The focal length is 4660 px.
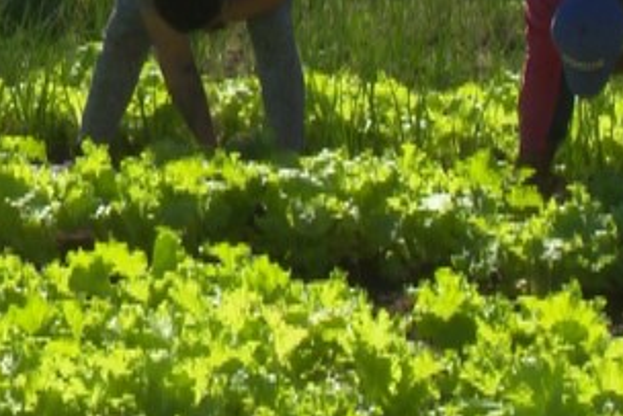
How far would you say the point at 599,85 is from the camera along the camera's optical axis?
1324cm

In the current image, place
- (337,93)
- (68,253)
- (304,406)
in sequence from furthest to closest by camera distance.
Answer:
(337,93) → (68,253) → (304,406)

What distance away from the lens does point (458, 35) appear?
19.1 m

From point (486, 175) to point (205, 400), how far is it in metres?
3.33

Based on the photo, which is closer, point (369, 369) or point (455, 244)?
point (369, 369)

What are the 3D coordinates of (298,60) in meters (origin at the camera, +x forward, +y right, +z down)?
(14.97, -0.04, -0.47)

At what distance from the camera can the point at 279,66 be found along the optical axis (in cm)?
1496

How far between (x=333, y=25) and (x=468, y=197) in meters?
4.40

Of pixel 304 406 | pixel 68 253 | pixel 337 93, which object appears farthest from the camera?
pixel 337 93

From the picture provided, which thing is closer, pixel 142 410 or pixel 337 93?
pixel 142 410

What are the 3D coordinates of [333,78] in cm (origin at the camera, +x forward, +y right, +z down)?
(1637, 8, -45)

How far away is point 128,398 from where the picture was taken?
1092 cm

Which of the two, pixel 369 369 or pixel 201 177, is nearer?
pixel 369 369

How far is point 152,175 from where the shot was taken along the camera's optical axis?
1421cm

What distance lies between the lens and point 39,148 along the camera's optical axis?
15.2 m

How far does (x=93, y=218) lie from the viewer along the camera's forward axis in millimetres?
14113

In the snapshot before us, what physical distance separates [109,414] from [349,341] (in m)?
0.68

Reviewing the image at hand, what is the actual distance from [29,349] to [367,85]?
17.1 feet

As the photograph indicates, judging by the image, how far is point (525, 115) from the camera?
48.0 feet

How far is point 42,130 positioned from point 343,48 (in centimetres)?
172

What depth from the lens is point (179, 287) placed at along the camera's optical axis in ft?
39.7

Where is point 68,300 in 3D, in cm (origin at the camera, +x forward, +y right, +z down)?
(1212, -63, 24)

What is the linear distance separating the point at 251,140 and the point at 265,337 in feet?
13.3
